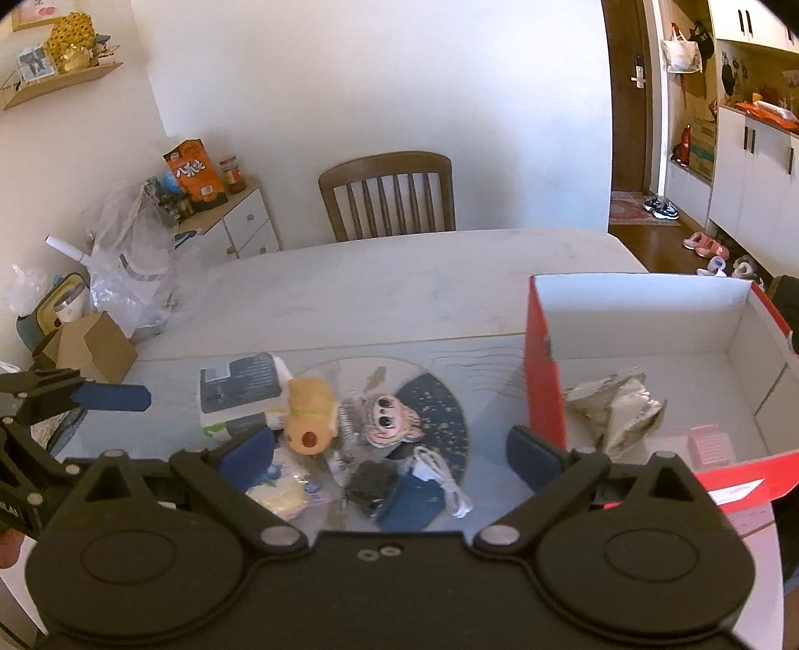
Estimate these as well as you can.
In a left-right mirrored copy of this photo, which side shows the dark blue booklet box at 241,384, left or right? Answer: right
In the picture, if the crumpled silver packet at 617,407 slid a little to the left, would the sideways gap between the crumpled silver packet at 617,407 and the orange plush toy widen? Answer: no
Suppose the yellow-white pack and a cup placed at the exact middle of the image trade positions. Which way does the yellow-white pack travel, left or right? Answer: right
Would a gripper starting at the right edge of the image have more or less risk of hitting the crumpled silver packet at 617,407 than one at the left edge? Answer: more
If I push the cardboard box at 87,345 from its left side, will it move toward the centre or away from the centre of the photo? Answer: toward the centre
